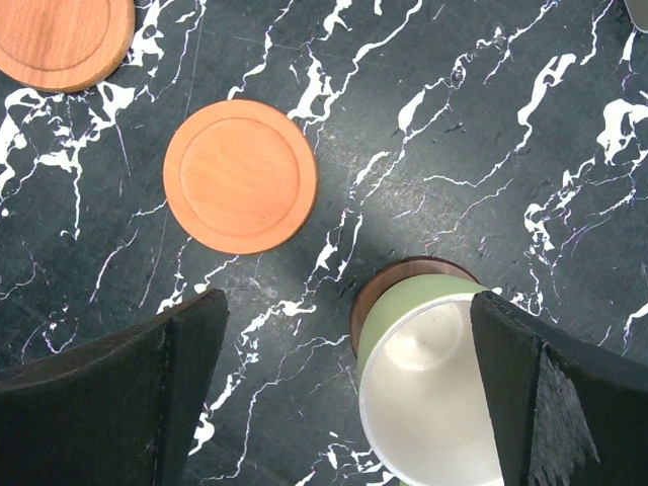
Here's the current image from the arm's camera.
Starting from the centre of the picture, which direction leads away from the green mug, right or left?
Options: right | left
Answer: left
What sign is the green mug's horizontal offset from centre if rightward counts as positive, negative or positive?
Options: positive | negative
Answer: positive
